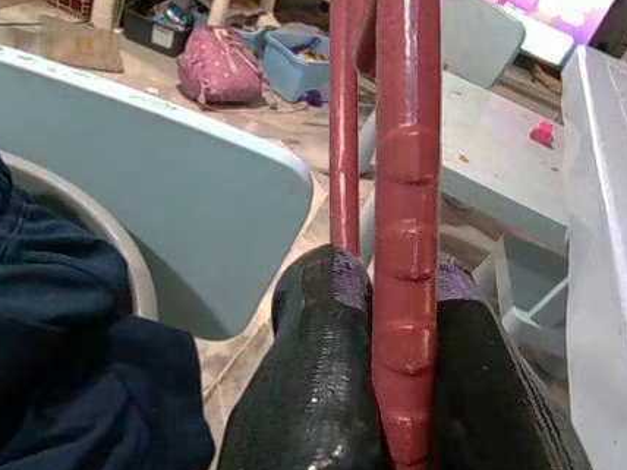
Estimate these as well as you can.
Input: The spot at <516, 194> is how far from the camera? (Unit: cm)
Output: Roughly 94.4 centimetres.
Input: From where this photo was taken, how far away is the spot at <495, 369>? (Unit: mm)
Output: Roughly 61 millimetres.
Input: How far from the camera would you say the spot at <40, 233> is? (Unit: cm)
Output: Roughly 30.7 centimetres.
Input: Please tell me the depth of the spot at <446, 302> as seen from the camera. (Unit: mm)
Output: Roughly 72 millimetres.
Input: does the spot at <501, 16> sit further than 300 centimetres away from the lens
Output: No.
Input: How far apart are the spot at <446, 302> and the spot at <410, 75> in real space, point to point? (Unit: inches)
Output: Roughly 1.1 inches.
